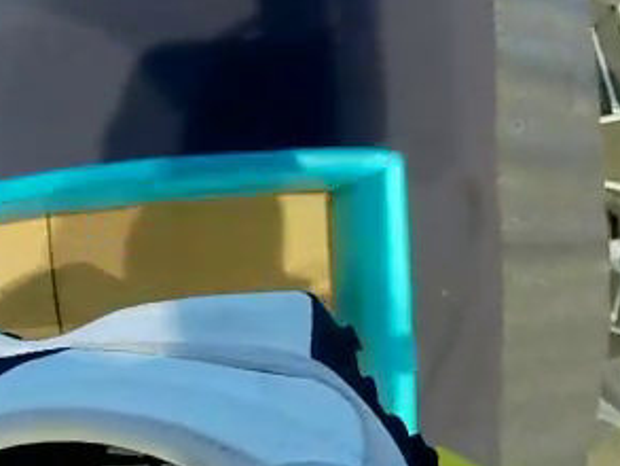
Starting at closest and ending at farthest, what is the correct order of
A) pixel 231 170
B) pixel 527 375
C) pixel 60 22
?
pixel 231 170
pixel 60 22
pixel 527 375

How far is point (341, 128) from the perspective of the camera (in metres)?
0.32

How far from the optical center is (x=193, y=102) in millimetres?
304

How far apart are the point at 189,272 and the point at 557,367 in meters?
0.32

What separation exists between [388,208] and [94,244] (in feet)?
0.72

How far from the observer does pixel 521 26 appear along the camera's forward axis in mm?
331

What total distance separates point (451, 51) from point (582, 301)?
0.810 feet

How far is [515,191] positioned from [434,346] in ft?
0.46

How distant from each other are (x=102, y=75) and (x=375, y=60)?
0.20m

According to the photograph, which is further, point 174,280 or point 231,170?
point 174,280

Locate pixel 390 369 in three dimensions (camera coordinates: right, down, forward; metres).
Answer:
(0.034, 0.059, 0.185)

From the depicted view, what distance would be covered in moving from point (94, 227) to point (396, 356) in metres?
0.23

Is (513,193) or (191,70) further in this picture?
(513,193)

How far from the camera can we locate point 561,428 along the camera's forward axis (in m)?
0.34

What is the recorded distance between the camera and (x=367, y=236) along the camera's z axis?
0.21 meters

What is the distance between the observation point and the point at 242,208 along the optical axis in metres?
0.30

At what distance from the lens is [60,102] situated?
292mm

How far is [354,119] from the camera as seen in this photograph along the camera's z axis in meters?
0.32

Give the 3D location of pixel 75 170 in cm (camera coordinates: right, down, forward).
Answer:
(-9.7, -2.7, 16.5)

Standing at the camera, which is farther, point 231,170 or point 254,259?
point 254,259

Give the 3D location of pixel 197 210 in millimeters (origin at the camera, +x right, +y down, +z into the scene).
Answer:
(-77, -16, 301)

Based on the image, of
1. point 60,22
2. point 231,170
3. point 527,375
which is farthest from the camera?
point 527,375

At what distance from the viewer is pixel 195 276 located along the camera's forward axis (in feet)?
0.99
